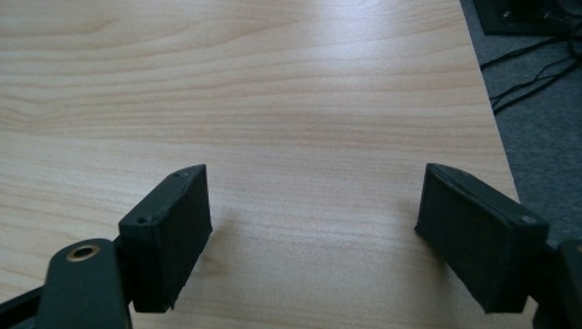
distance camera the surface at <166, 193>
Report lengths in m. about 0.073 metres
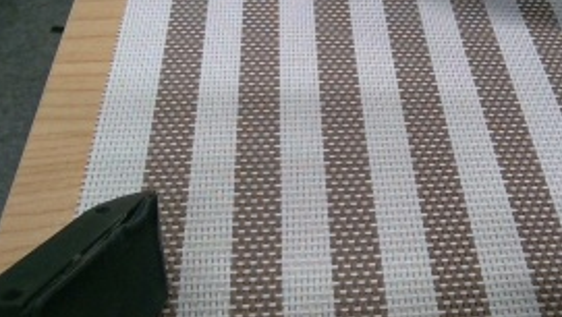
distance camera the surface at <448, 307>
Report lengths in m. about 0.093 metres
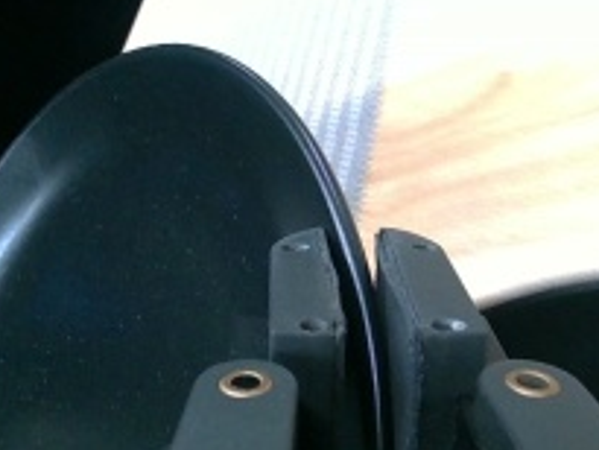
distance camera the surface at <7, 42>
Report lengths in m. about 0.688 metres
